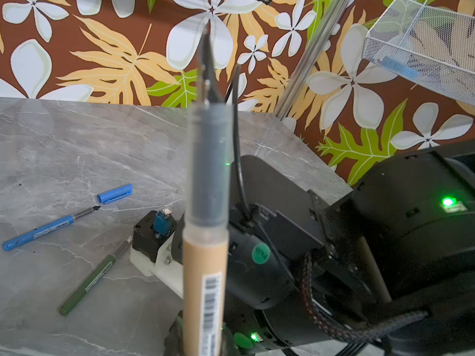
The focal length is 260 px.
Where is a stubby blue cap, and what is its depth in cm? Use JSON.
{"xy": [123, 191], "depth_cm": 41.6}
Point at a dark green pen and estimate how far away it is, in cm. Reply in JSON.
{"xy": [112, 257], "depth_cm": 33.1}
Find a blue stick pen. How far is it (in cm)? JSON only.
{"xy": [68, 219], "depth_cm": 34.9}
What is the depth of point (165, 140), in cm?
56.9
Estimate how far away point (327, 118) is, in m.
0.79
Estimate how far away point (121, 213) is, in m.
0.40
